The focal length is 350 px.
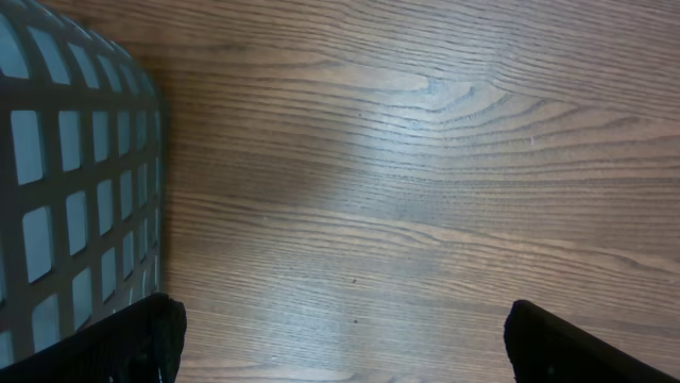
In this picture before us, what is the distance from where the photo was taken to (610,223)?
312 millimetres

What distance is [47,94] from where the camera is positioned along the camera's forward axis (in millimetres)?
125

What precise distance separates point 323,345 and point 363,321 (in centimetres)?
4.6

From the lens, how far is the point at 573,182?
0.301m

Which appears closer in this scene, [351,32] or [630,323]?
[351,32]

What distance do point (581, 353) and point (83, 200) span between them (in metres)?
0.187

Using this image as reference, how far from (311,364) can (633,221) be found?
1.081 feet

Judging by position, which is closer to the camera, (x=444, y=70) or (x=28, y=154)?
(x=28, y=154)

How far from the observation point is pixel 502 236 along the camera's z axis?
0.311 meters

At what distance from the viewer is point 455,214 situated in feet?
0.996

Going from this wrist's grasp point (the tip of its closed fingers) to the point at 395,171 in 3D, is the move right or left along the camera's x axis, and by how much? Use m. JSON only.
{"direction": "right", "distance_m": 0.047}

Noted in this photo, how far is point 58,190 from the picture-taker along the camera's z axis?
135mm

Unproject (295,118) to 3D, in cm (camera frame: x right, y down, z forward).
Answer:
(-3.7, -5.9, 27.8)

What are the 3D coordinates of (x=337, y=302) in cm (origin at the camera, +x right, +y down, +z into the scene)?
(-0.4, 10.2, 32.0)

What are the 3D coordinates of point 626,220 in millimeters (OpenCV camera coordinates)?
(260, 26, 312)

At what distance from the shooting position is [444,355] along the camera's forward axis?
1.116 feet

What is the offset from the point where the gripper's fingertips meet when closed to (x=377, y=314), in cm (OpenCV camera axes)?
(3.5, 8.1, 23.0)

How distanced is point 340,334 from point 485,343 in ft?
0.470

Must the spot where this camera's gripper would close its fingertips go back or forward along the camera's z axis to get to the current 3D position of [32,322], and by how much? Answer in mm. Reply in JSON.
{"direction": "forward", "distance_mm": 28}

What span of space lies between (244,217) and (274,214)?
0.026m

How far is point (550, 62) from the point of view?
10.84 inches

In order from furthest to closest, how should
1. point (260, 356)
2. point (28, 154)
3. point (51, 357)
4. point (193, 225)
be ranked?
point (260, 356), point (193, 225), point (28, 154), point (51, 357)

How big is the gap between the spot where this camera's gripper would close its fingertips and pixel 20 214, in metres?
0.112

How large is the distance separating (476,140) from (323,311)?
204 mm

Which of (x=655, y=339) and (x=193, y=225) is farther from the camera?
(x=655, y=339)

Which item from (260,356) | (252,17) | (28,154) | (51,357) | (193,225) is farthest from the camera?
(260,356)

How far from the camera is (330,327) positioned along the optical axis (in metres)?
0.327
